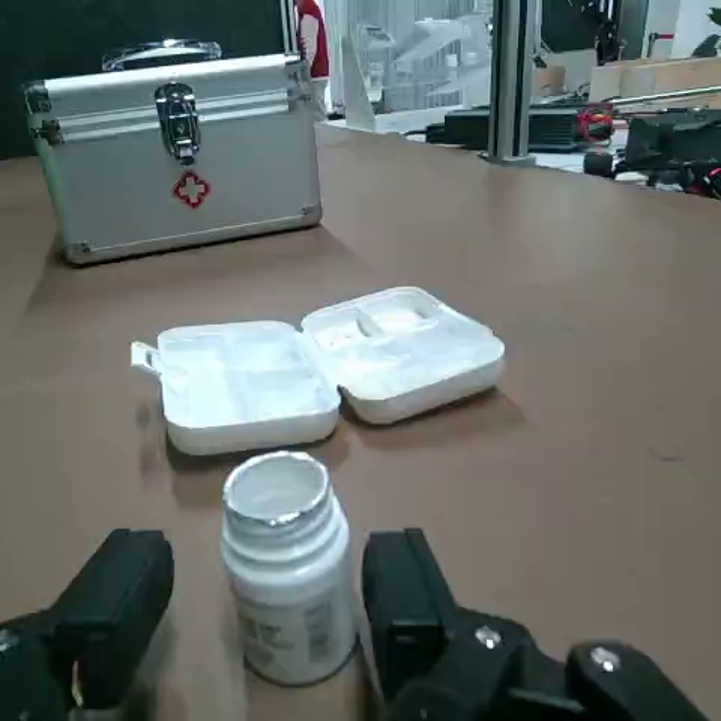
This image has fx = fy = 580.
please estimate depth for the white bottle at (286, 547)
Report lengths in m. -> 0.13 m
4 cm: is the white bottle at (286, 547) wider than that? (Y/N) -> N
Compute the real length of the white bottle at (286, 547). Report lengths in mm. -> 60 mm
